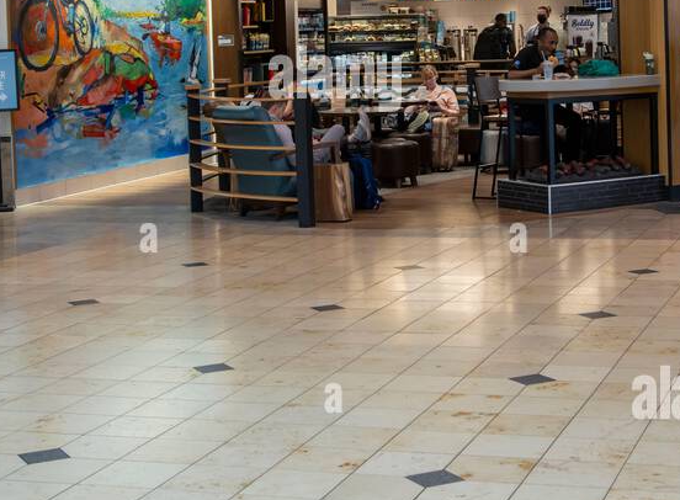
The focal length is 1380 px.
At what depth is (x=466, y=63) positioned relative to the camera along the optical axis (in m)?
17.5

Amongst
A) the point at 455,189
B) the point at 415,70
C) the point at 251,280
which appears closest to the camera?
the point at 251,280

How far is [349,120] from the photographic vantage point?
38.8ft

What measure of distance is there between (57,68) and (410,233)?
13.9ft

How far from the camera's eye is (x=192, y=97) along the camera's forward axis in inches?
443

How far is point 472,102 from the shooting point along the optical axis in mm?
14777

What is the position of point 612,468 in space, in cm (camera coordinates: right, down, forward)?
(87, 69, 447)

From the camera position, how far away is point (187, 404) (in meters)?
5.45

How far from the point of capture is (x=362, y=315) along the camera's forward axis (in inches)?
277

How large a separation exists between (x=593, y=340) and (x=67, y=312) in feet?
9.26

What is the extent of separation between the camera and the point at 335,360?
6.09m

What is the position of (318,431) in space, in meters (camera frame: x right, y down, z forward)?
(-0.08, 0.65, 5.01)

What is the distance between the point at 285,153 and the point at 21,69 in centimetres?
278

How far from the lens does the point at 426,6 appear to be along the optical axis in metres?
20.7

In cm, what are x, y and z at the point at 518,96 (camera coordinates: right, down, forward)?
(135, -116, 1044)

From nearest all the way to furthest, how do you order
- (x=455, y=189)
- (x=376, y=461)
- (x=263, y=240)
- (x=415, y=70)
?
(x=376, y=461)
(x=263, y=240)
(x=455, y=189)
(x=415, y=70)

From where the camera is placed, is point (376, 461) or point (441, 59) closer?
point (376, 461)

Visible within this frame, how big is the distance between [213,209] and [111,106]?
94.6 inches

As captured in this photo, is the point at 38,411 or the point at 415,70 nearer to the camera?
the point at 38,411

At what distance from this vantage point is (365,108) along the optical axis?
12.2 m

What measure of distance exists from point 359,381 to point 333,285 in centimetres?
222

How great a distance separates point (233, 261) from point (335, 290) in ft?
4.17

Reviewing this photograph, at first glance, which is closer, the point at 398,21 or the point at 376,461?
the point at 376,461
